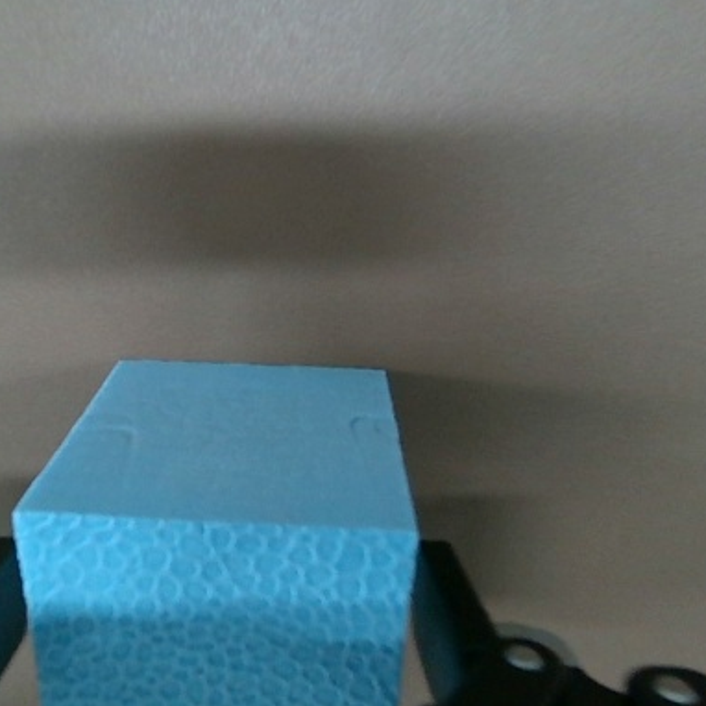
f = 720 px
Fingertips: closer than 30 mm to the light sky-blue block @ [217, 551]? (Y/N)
N
